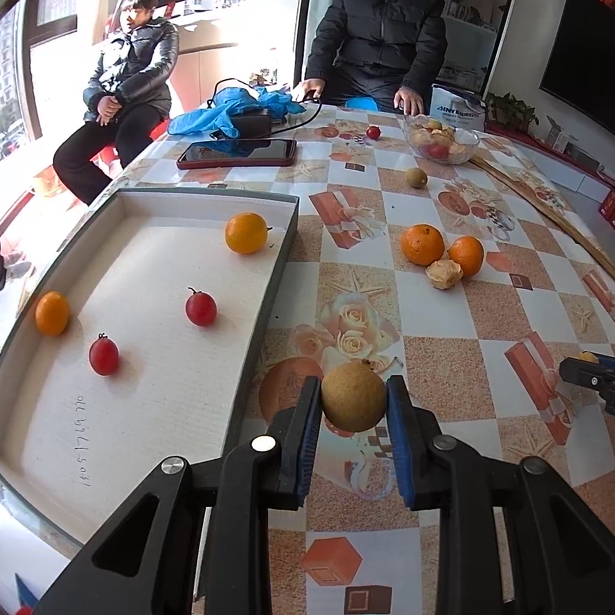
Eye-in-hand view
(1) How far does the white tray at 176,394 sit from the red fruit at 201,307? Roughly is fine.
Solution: around 59 mm
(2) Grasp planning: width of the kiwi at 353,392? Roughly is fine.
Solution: around 24 mm
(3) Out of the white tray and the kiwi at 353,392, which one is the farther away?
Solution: the white tray
